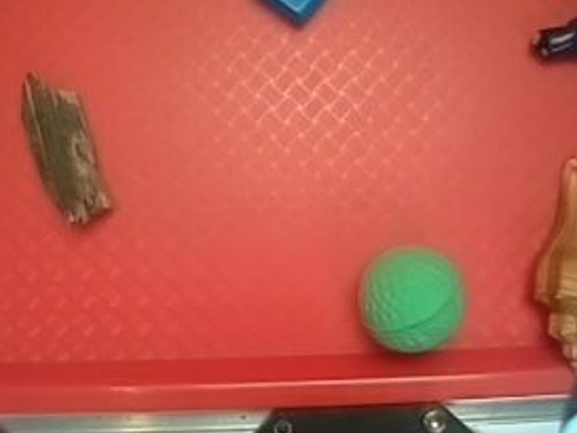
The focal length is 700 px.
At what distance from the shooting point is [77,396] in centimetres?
27.7

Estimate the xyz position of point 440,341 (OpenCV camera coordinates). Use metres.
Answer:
(0.057, 0.047, 0.262)

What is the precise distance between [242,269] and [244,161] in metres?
0.045

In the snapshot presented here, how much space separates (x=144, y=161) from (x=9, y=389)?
10.7cm

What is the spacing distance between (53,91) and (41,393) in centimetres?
12.3

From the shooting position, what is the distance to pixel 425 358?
0.284m

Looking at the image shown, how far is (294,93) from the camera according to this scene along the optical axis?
0.980 ft

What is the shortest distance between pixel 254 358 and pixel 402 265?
0.075m

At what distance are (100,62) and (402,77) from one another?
13.0 centimetres

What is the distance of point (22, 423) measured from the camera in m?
0.284

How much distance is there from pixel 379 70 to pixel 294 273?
94 mm

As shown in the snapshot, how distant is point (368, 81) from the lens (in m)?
0.299

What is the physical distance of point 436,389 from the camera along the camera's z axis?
0.276m

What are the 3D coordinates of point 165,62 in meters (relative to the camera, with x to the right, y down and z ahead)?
(-0.053, -0.066, 0.300)

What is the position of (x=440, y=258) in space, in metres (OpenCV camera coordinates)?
(0.058, 0.016, 0.266)

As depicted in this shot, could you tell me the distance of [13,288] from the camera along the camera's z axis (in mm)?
293

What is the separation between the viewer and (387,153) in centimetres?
29.6

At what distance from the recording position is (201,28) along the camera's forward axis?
302 millimetres
